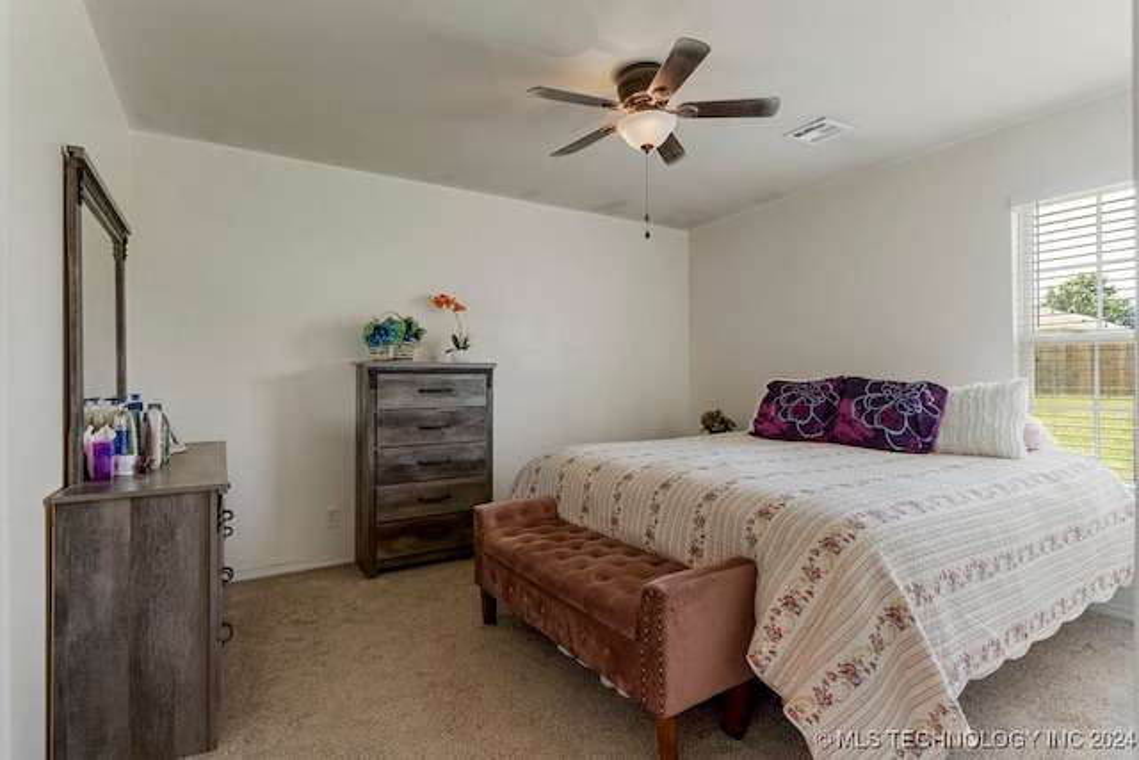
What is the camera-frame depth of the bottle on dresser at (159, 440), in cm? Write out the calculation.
Edge pixels: (156, 402), (158, 469)
True size across the view ≈ 24.3 cm
Apparent size = √((158 − 156)² + (469 − 402)²) = 67 px
Focal length ≈ 560 px
Distance = focal length × true size ÷ apparent size = 560 × 24.3 ÷ 67 = 203.1 cm
